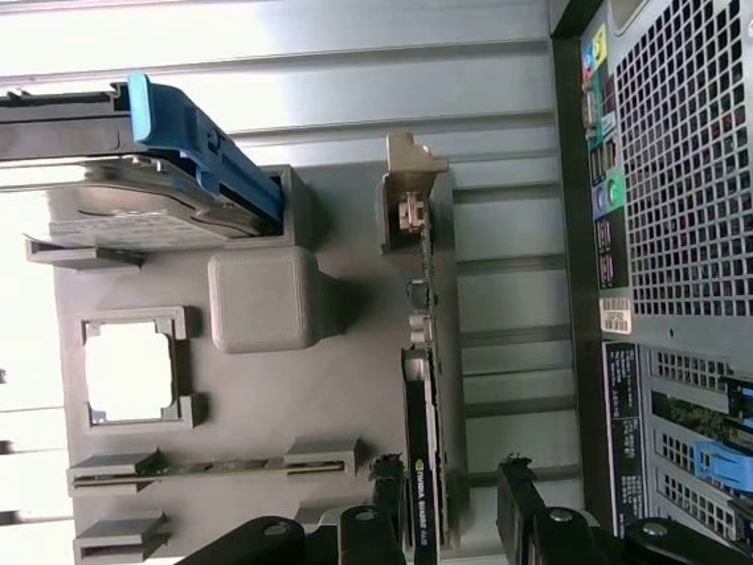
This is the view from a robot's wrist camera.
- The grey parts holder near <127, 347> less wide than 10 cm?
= yes
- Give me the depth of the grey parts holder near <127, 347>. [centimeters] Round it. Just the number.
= 27
